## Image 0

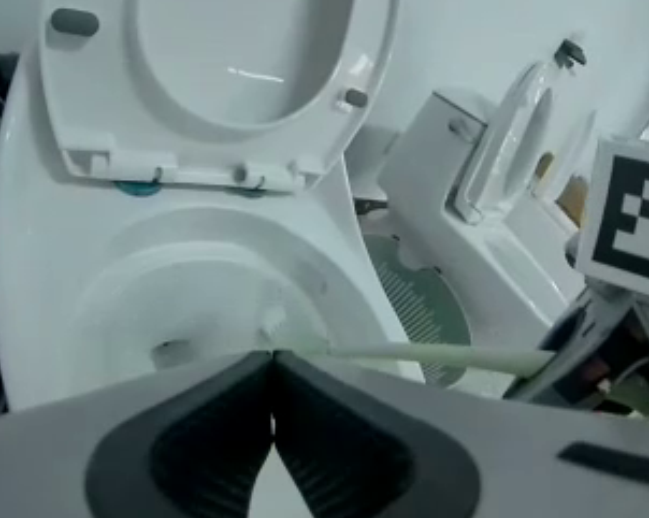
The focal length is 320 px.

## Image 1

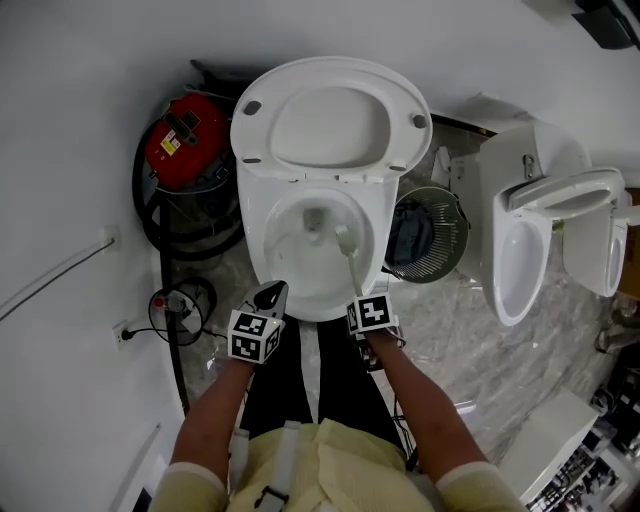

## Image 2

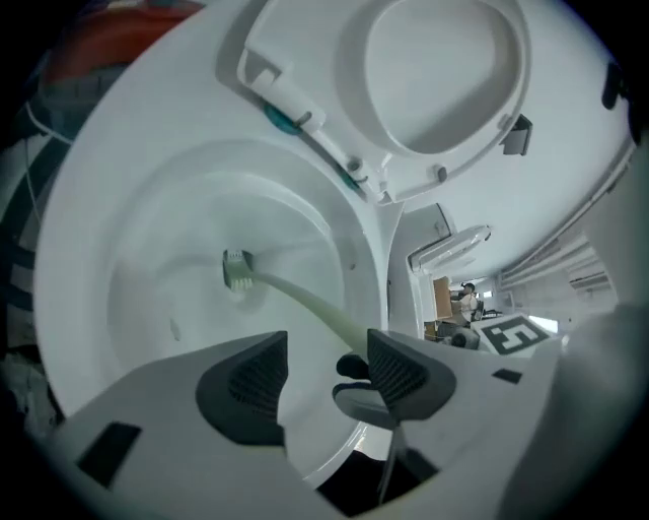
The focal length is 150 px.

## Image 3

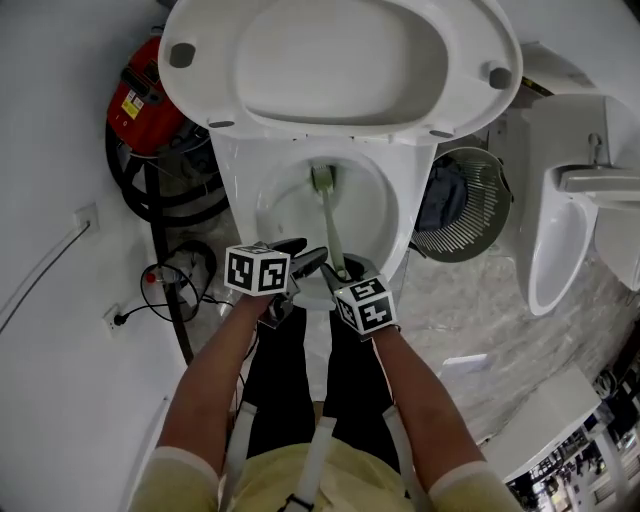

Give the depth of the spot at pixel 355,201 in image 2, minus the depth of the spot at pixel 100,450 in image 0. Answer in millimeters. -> 200 millimeters
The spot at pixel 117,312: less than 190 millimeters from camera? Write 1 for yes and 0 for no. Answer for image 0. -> 0
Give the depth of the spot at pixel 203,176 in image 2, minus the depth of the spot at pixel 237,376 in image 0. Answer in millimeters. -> 29 millimeters
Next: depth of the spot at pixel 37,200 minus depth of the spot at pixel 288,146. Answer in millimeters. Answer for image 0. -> around -164 millimeters
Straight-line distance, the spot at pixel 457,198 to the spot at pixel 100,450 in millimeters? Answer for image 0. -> around 840 millimeters
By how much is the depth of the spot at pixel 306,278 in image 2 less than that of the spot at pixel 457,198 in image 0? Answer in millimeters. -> 482 millimeters
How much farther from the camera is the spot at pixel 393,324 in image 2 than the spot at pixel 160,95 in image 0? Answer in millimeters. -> 399 millimeters
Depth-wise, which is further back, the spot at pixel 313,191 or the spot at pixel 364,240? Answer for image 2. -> the spot at pixel 364,240
